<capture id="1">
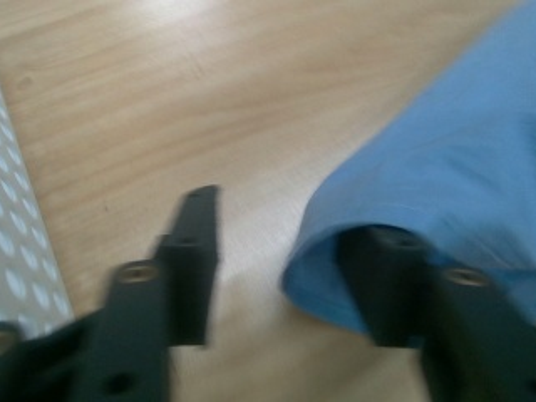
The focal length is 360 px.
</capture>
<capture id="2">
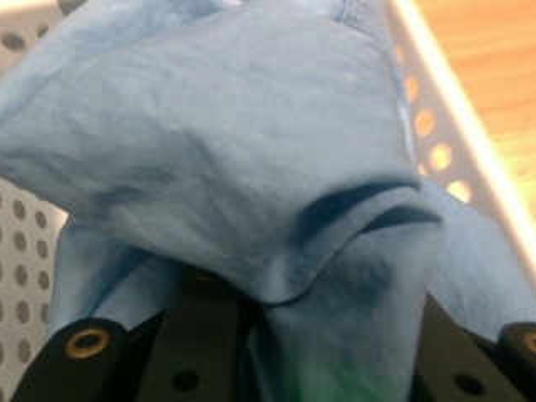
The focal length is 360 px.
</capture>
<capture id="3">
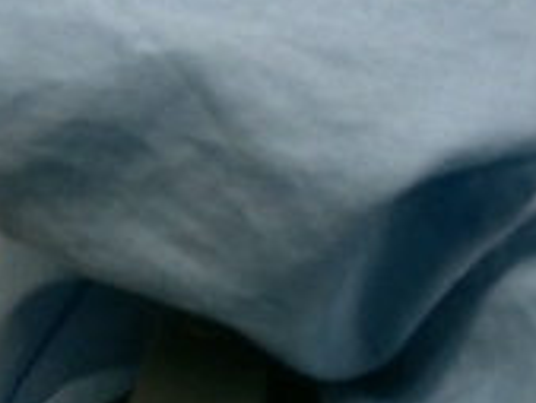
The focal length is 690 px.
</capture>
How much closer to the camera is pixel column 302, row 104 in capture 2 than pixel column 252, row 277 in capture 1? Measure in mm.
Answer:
77 mm
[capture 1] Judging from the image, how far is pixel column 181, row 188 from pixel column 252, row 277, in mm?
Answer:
around 51 mm
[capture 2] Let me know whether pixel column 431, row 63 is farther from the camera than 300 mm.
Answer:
no
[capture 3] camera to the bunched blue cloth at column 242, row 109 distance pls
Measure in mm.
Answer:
around 65 mm
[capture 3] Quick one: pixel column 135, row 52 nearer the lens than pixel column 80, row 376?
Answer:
yes
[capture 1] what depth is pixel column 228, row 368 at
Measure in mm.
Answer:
around 133 mm
